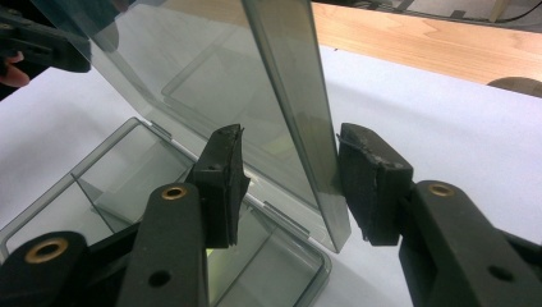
From where the picture was taken, pixel (14, 42) is about 193 mm away.
Pixel (50, 197) has a depth from the camera of 207 mm.
Pixel (513, 169) appears at a camera distance of 168 mm.
Pixel (405, 170) lies at roughly 74 mm from the camera.
The scene depth at pixel (393, 133) is 205 mm.
Pixel (488, 79) is at a depth of 236 mm.
The scene depth at pixel (65, 42) is 200 mm.
